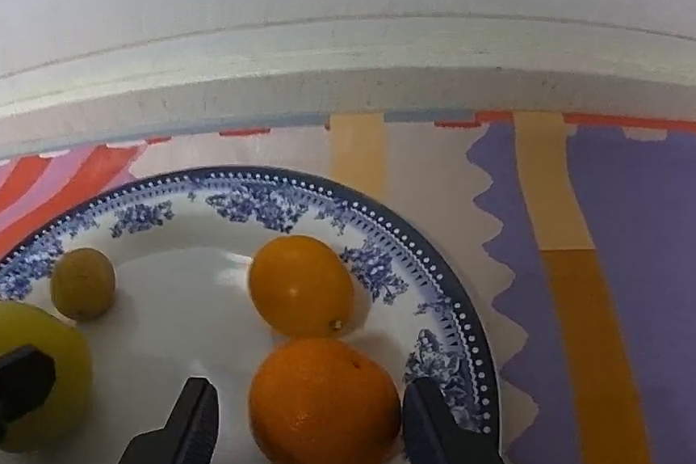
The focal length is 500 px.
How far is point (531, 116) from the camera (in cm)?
21.3
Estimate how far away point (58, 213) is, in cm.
23.9
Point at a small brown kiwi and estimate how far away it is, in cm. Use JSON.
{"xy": [83, 283], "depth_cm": 17.4}
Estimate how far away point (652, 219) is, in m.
0.180
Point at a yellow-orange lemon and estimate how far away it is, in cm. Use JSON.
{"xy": [303, 285], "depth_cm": 15.2}
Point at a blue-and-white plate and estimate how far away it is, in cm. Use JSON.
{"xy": [433, 280], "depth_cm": 16.4}
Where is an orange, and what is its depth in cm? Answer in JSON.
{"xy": [323, 411], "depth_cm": 10.1}
